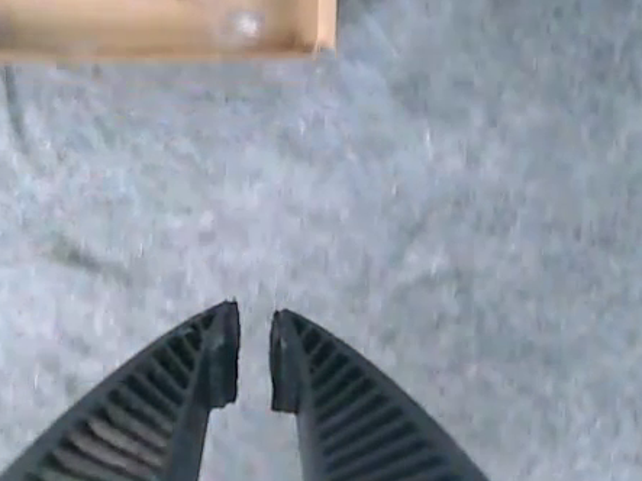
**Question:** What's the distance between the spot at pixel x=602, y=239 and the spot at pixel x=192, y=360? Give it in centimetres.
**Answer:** 20.2

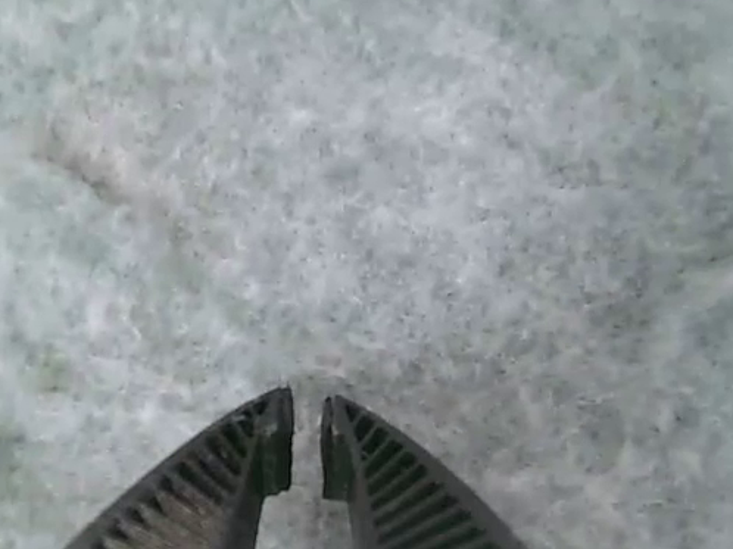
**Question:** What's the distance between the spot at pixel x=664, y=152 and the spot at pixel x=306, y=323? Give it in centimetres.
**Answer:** 8.4

